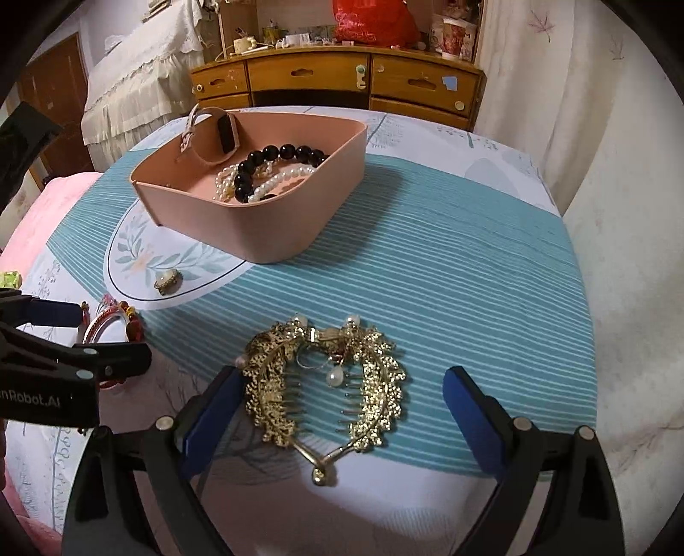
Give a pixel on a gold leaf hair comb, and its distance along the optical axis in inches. (325, 380), 4.6 inches
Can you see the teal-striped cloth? Yes.
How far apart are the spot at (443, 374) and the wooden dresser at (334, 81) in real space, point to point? I'd say 37.1 inches.
